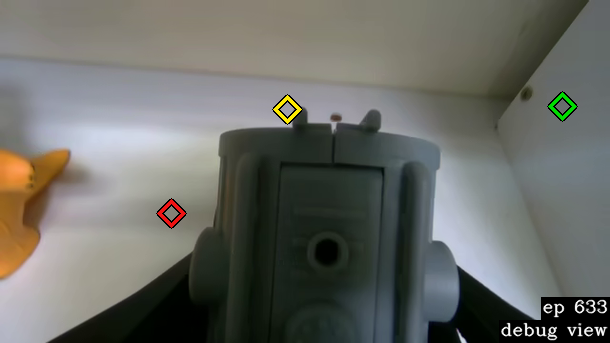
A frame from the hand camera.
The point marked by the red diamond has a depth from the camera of 6.3 inches.
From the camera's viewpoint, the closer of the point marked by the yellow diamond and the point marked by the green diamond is the point marked by the green diamond.
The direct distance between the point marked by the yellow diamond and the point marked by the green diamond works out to 5.8 inches.
